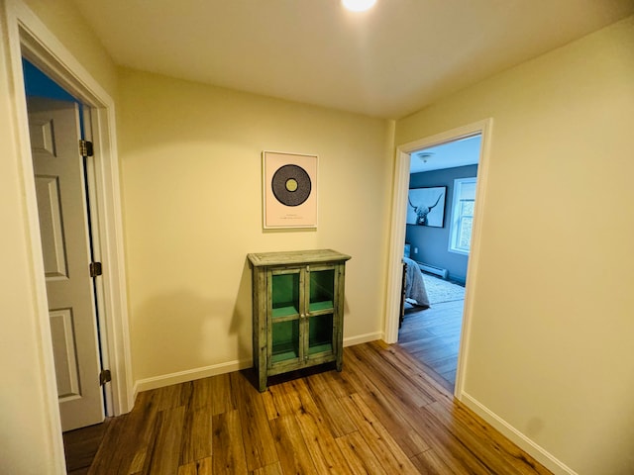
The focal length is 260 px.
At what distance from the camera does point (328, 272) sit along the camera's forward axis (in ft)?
6.97

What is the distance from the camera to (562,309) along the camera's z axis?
1.37m

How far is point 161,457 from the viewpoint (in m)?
1.43

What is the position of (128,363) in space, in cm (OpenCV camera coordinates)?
(-129, 86, 175)

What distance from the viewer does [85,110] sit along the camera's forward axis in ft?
4.71

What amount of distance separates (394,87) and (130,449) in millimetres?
2843

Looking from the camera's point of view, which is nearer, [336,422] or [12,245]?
[12,245]

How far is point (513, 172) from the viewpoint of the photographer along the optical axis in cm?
156

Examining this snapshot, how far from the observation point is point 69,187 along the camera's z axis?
1.42m

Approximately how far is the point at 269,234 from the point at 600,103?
6.83 ft

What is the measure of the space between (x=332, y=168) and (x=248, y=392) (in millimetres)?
1956

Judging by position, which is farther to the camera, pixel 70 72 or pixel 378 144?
pixel 378 144

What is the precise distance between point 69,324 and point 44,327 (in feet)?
2.85

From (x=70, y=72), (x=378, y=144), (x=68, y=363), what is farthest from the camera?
(x=378, y=144)

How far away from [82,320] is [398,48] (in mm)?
2399

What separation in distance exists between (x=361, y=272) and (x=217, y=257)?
1.37 m

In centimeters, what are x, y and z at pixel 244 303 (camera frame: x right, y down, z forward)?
(-61, 55, 214)

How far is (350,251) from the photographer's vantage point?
2500 millimetres

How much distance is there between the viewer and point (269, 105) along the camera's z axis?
204 cm

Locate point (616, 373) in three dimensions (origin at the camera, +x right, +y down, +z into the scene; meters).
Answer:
(1.40, 0.64, 1.20)

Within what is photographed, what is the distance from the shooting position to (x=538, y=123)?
1436 mm

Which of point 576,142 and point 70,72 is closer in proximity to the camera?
point 70,72

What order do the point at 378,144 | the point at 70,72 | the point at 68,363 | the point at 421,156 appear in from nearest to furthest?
the point at 70,72 < the point at 68,363 < the point at 378,144 < the point at 421,156
